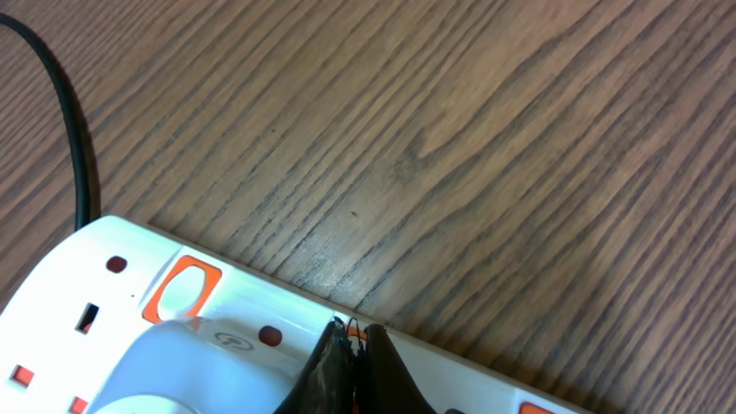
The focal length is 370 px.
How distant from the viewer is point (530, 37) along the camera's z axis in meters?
0.143

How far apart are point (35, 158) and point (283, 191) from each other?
11.1cm

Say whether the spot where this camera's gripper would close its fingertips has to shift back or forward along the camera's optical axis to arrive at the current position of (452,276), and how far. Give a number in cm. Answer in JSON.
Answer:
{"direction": "forward", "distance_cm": 3.1}

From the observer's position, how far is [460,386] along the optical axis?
99mm

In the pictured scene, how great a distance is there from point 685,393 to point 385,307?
93 millimetres

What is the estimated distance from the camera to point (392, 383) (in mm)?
62

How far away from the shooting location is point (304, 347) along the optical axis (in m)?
0.105

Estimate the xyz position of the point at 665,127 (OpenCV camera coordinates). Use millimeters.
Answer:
(105, -28, 129)

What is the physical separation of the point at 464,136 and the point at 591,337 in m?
0.079

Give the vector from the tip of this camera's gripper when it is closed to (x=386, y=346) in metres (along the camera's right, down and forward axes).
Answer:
(0.005, -0.006, -0.018)

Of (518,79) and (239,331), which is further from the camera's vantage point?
(518,79)

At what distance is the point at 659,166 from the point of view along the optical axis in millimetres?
126

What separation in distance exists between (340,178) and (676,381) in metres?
0.124

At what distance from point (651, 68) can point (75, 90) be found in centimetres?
23.3

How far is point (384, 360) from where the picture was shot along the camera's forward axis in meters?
0.070

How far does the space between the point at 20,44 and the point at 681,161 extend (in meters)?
0.278

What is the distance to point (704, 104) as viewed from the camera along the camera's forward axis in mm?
130

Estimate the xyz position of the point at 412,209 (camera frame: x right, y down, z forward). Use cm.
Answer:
(1.7, 0.1, 13.3)

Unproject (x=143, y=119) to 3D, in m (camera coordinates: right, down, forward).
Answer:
(-0.092, -0.036, 0.154)

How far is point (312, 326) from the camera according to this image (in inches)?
4.25

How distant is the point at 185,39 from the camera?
16.1cm

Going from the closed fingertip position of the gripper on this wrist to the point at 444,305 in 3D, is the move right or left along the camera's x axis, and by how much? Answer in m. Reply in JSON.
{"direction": "right", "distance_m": 0.027}

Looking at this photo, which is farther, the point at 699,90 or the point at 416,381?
the point at 699,90

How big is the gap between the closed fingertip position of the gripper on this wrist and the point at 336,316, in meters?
0.017
